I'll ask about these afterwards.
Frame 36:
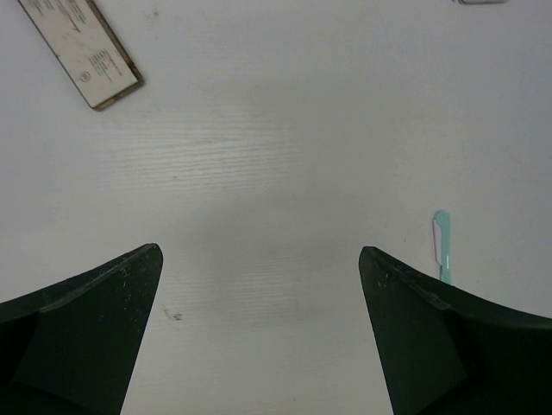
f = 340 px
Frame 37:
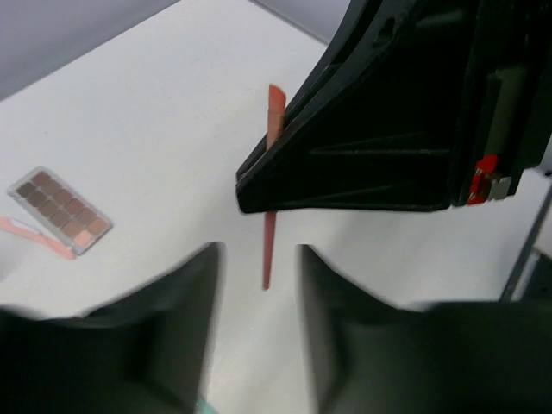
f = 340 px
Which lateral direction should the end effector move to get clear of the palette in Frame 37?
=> right
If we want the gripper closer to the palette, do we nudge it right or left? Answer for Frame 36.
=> left
